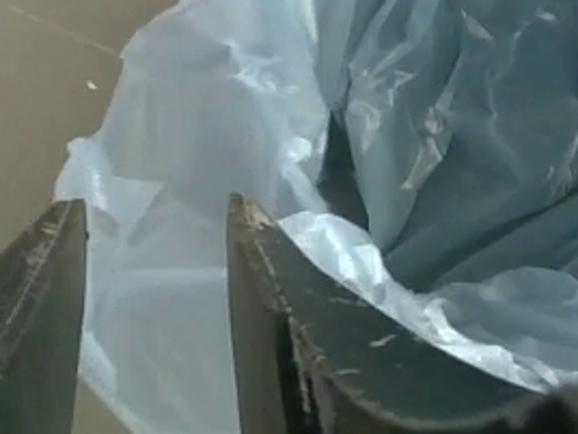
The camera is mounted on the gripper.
Pixel x=374, y=372 is at a depth of eight centimetres.
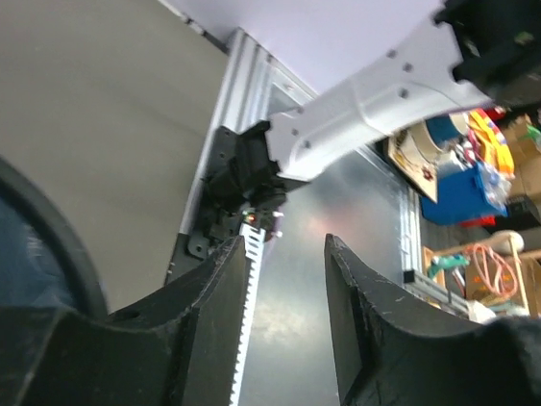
Pixel x=513, y=241 is at a depth of two hundred forty-eight centimetres.
